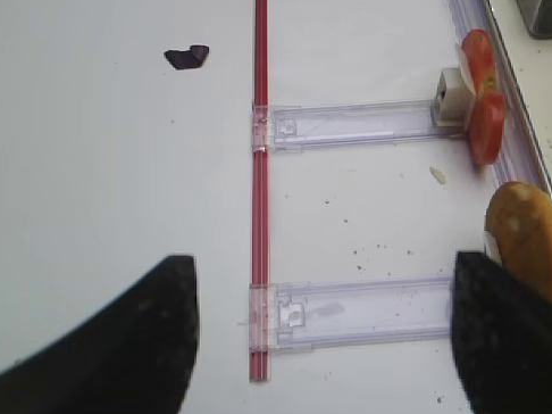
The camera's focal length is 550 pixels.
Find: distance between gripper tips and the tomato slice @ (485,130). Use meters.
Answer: Estimated at 0.256 m.
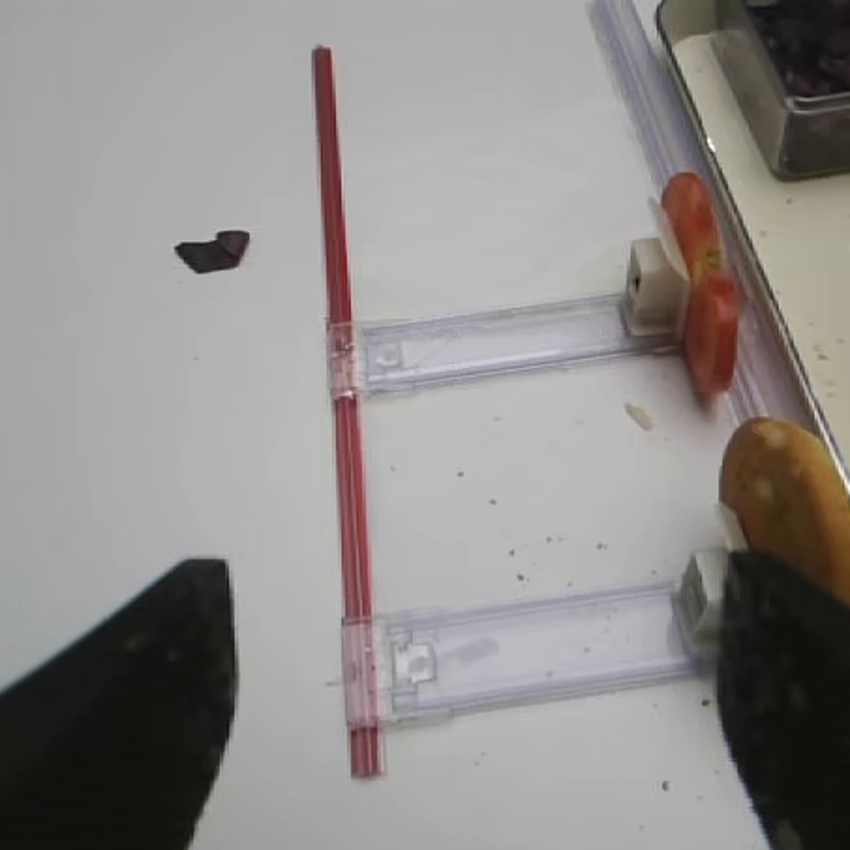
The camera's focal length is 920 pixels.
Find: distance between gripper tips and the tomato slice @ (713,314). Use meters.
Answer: Estimated at 0.250 m.
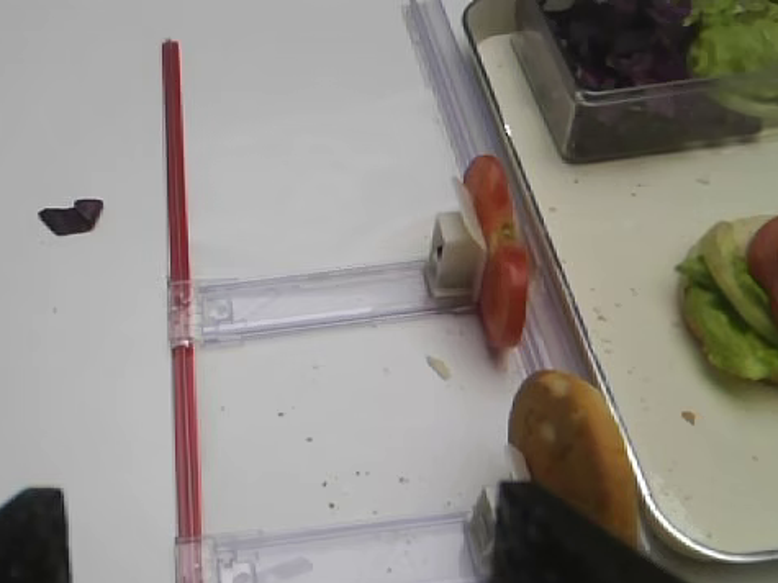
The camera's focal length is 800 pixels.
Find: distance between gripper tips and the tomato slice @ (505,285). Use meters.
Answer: Estimated at 0.251 m.
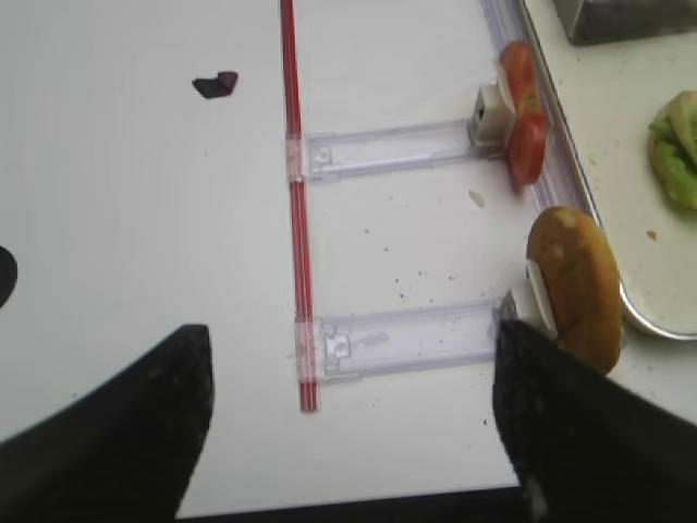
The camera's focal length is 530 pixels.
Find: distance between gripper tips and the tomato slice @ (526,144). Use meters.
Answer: Estimated at 0.244 m.
